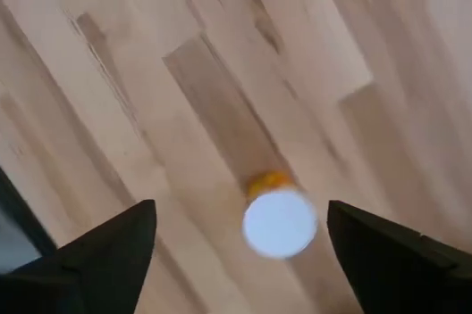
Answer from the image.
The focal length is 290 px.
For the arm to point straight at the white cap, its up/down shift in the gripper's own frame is 4.2 cm down.
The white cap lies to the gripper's right.
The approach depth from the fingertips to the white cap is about 6.1 cm.
